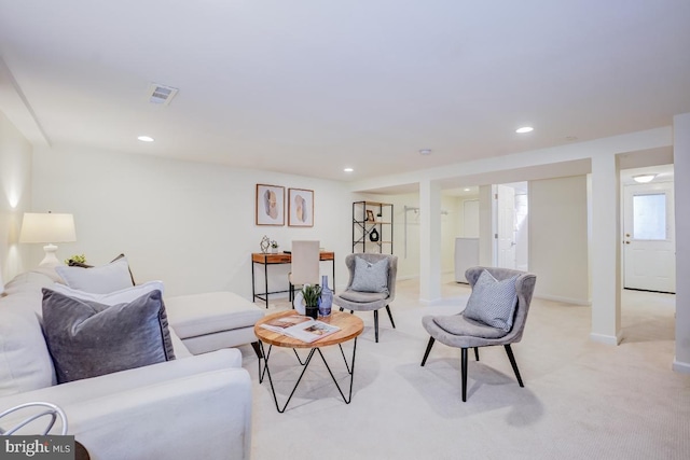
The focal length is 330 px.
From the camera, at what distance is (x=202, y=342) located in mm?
2609

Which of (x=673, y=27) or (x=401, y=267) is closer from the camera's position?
(x=673, y=27)

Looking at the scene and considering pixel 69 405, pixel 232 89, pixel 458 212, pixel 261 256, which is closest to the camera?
pixel 69 405

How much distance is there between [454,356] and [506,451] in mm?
1243

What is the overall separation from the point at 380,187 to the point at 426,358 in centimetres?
365

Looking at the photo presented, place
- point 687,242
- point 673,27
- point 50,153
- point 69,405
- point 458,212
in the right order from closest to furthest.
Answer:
point 69,405 < point 673,27 < point 687,242 < point 50,153 < point 458,212

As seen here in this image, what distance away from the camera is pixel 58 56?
5.88 ft

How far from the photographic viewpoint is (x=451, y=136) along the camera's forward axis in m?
3.27

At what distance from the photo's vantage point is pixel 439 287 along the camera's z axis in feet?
16.9

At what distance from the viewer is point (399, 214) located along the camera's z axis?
23.9ft

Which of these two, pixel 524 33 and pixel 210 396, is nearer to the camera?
pixel 210 396

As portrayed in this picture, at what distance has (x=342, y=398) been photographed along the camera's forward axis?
7.22 ft

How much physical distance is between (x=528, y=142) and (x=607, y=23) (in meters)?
2.11

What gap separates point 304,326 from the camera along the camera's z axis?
2262 mm

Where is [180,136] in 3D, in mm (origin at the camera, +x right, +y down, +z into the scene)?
(-1661, -948, 3309)

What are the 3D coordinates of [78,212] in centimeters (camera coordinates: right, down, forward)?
(-305, -20, 375)

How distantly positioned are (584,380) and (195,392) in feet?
9.01

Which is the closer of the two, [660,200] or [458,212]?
[660,200]

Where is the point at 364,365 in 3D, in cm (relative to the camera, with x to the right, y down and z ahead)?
(17, 113, 272)

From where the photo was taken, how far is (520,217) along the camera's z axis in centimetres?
772

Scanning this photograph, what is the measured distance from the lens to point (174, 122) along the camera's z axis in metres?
2.88

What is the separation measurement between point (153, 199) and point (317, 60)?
133 inches

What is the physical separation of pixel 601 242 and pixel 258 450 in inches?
140
